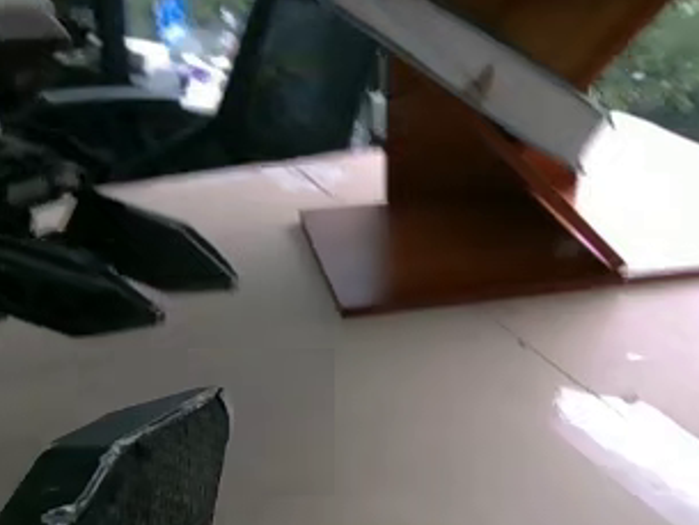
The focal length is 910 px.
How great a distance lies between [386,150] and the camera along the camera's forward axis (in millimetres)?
685

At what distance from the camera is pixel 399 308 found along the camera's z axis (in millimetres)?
543

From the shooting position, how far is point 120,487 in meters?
0.08

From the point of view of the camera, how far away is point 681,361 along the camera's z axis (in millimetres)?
478

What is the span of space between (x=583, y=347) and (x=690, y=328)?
0.07 m

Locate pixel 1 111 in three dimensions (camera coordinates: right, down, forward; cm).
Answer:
(-12.9, -5.6, 36.2)

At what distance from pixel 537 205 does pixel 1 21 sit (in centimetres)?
45.5

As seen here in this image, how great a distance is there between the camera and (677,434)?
0.41m

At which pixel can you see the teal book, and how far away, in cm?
(438, 26), 47.8 cm

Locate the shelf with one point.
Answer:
[482,152]

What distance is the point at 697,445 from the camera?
1.321ft

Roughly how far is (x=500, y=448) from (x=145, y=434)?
1.135 feet

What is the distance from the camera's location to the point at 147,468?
0.273 feet

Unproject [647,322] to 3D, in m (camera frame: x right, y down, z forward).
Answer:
(0.177, 0.035, 0.520)

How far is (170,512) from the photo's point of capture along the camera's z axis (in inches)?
3.41
